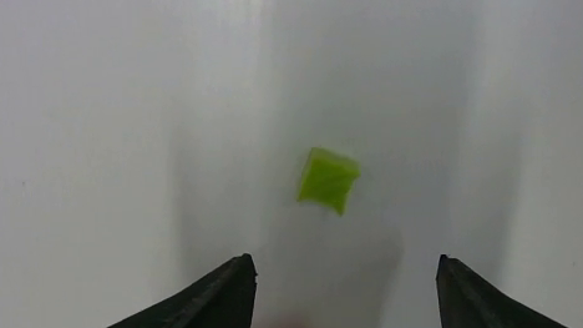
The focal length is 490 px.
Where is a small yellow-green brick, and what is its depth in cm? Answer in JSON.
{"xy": [328, 178], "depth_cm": 15.4}
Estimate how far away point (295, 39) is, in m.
0.144
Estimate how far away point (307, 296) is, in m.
0.179
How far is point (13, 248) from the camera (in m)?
0.161
